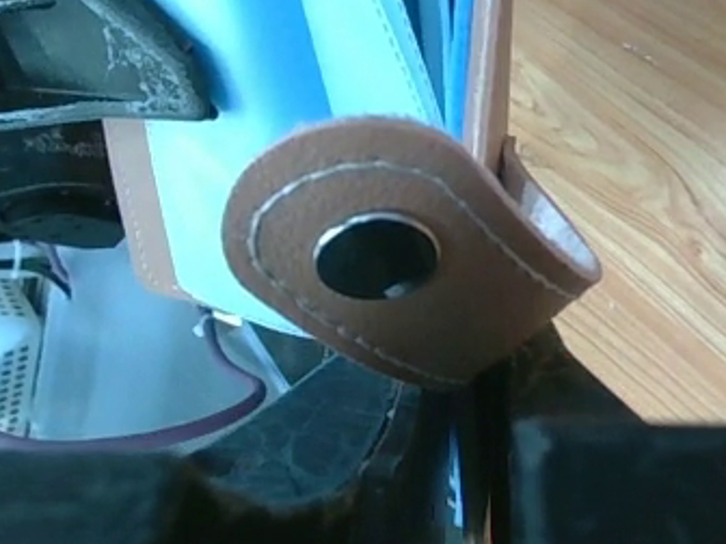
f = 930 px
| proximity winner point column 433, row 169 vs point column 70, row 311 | point column 433, row 169 |
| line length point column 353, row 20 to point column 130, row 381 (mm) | 609 |
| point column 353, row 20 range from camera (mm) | 148 |
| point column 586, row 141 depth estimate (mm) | 311 |
